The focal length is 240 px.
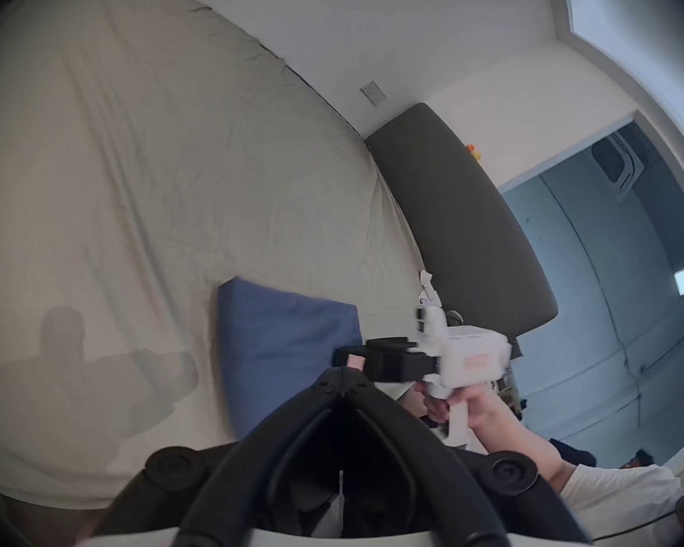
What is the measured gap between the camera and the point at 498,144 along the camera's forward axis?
1.028 metres

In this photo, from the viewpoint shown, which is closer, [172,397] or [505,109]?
[172,397]

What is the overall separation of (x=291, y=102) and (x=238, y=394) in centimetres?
88.7

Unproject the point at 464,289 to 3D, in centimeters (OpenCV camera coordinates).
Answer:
(55.2, 7.5, 100.4)

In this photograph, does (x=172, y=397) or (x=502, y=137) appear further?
(x=502, y=137)

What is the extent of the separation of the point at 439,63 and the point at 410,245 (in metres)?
1.220

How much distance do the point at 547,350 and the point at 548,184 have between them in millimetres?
3651

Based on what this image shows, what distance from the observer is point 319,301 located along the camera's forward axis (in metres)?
0.368

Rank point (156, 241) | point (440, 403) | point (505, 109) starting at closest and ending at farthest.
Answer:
1. point (156, 241)
2. point (440, 403)
3. point (505, 109)

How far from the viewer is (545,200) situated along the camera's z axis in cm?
399.6

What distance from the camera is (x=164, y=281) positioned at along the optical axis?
19.8cm

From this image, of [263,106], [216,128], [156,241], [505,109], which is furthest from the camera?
[505,109]

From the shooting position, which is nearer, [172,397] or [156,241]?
[172,397]

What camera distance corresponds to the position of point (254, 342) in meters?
0.241

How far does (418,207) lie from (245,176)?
1030mm

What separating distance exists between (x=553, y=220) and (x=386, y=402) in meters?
6.053

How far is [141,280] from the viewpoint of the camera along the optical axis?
178 mm

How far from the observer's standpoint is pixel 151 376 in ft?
0.505

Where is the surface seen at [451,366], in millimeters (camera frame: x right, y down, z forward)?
(125, 109, 250)

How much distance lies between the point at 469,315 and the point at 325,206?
0.809m

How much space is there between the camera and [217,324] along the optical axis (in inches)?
9.13

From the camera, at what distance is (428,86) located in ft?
3.980

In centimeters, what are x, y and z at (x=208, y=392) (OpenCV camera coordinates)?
(-12.6, 11.4, 19.1)
